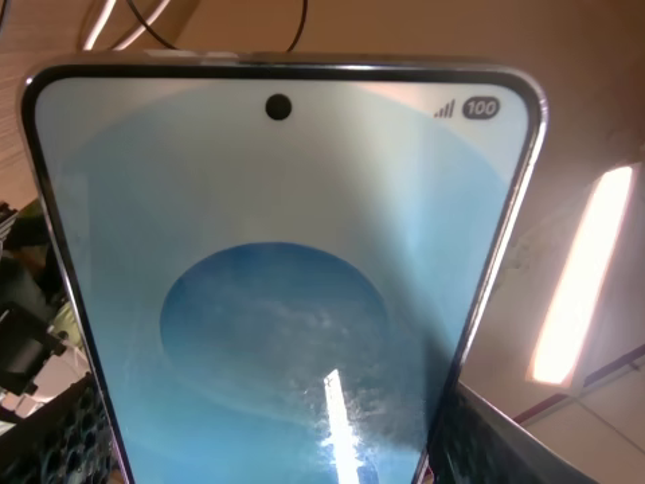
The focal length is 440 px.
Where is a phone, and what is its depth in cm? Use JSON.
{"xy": [281, 192], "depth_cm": 6.4}
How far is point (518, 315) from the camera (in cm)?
279.8
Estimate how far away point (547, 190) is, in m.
0.873
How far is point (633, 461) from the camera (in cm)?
230.8
